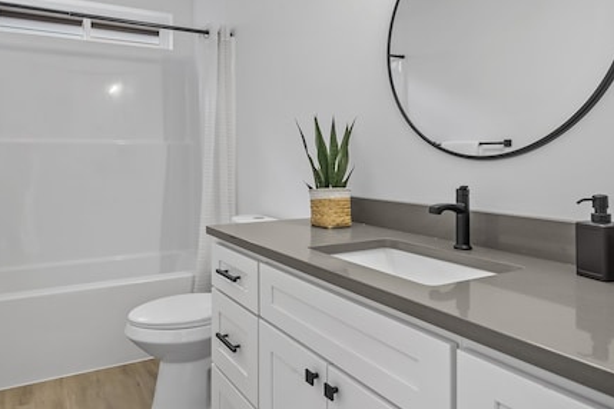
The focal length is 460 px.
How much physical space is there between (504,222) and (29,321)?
229 cm

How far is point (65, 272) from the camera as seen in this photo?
3.08 metres

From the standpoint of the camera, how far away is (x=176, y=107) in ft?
11.3

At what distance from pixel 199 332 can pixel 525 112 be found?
4.97ft

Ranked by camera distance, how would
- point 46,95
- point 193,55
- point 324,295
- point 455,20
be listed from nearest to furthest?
point 324,295, point 455,20, point 46,95, point 193,55

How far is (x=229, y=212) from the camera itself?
2.77 meters

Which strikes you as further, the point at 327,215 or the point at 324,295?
the point at 327,215

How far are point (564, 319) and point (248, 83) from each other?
219 centimetres

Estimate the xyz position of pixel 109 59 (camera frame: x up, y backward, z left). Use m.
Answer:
(1.05, -3.16, 1.42)

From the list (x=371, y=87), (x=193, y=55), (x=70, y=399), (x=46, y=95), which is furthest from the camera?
(x=193, y=55)

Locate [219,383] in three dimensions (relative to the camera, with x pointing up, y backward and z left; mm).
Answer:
(-660, -1699, 326)

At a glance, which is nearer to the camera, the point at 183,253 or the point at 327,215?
the point at 327,215

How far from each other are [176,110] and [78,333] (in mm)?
1759

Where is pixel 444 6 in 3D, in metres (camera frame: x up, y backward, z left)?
(0.63, -1.49, -0.43)

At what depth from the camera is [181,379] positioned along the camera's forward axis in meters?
2.08

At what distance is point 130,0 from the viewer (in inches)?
125

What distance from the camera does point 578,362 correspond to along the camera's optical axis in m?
0.61

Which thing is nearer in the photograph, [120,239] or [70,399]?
[70,399]

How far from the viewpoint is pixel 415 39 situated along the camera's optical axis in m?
1.59

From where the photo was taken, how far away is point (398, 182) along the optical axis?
168 cm

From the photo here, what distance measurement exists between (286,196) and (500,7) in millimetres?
1263

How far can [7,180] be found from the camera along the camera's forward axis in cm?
284

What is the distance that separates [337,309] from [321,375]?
185 mm
